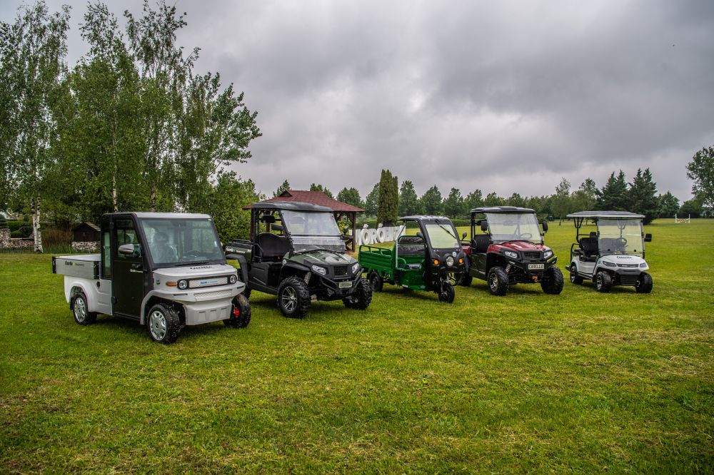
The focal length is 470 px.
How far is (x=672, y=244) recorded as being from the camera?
30.8 meters

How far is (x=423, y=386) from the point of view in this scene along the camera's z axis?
558 cm

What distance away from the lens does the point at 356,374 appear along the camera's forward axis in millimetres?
5980

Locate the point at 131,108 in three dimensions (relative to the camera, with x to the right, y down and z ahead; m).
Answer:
(-9.78, -5.63, 20.41)

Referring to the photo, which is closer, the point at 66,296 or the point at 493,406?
the point at 493,406

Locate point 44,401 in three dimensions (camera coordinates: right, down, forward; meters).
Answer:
(-3.37, 1.77, 5.07)

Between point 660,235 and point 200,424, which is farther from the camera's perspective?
point 660,235

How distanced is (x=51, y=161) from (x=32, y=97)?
3.27m

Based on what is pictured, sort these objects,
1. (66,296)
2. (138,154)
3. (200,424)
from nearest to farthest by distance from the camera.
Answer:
(200,424) < (66,296) < (138,154)

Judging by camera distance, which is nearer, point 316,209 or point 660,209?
point 316,209

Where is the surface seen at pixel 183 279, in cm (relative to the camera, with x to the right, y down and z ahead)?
(-268, 66, 726)

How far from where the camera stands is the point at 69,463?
12.6ft

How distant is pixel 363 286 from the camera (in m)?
10.3

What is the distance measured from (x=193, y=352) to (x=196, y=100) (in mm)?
17352

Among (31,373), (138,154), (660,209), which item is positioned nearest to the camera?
(31,373)

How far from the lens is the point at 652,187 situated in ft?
211

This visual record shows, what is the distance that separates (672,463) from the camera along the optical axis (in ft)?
12.9

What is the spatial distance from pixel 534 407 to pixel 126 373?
493 centimetres

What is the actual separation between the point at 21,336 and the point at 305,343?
4.71m

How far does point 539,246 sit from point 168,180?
51.9 feet

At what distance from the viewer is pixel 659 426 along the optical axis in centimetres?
461

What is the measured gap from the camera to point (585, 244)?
14641 mm

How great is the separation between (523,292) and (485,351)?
7054 millimetres
